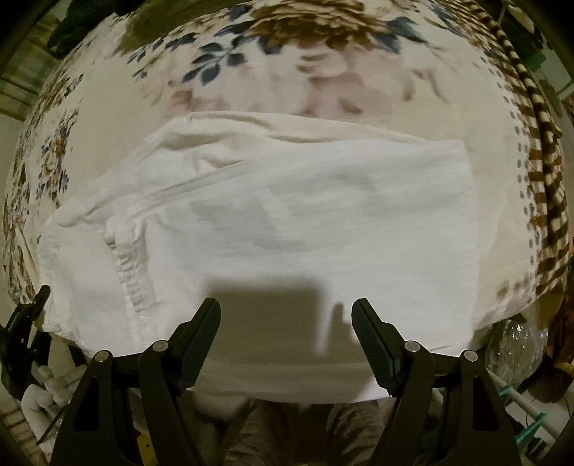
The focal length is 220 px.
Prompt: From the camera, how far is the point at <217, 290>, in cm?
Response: 19.1 centimeters, roughly.

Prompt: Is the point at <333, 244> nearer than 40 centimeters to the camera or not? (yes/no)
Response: yes

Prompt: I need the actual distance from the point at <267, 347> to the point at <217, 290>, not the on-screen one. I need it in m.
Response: Around 0.070 meters, point to point.

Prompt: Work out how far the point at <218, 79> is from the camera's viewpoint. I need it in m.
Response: The depth is 0.200 meters.

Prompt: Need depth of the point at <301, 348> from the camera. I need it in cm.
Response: Approximately 18.0 centimeters.

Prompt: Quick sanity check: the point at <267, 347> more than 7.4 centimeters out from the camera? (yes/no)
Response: yes

